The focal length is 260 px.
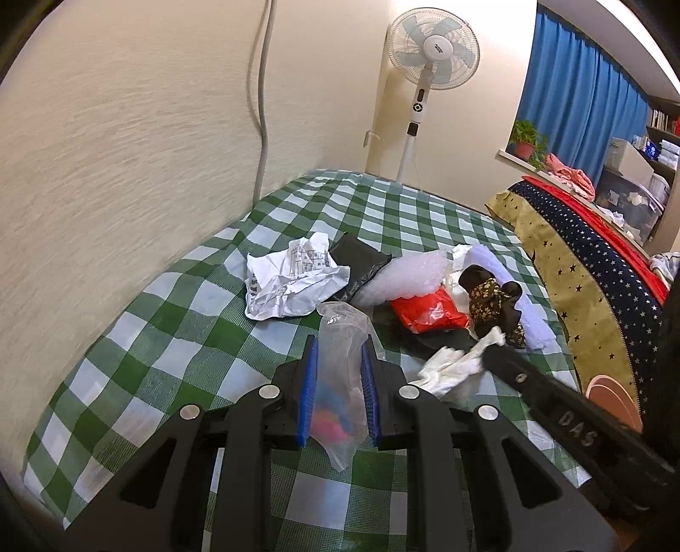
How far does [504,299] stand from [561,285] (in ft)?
1.68

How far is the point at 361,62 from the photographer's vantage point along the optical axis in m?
0.59

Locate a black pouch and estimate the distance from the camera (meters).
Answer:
(357,263), 0.249 meters

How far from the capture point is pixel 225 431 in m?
0.06

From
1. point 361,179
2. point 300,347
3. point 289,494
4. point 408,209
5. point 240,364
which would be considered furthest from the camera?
point 361,179

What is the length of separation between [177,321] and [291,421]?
5.85 inches

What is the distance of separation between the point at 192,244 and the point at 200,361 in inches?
6.09

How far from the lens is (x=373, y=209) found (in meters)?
0.43

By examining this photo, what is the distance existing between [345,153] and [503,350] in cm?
84.4

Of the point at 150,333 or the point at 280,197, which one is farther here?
the point at 280,197

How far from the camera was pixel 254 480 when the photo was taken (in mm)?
43

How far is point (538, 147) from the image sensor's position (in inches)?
50.14

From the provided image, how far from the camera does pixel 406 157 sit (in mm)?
1185

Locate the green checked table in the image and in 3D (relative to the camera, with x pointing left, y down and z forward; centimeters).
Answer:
[170,336], at (12.4, 4.2, 15.8)

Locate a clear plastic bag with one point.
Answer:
(340, 339)

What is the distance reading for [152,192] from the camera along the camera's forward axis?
0.562ft

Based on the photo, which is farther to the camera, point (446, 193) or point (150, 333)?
point (446, 193)

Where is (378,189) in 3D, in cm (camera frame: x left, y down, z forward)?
(-7.4, -17.3, 49.2)

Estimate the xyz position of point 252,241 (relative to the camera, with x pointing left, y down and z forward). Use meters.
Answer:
(0.093, -0.038, 0.264)

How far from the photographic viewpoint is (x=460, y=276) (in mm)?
252

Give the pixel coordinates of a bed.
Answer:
(595, 263)
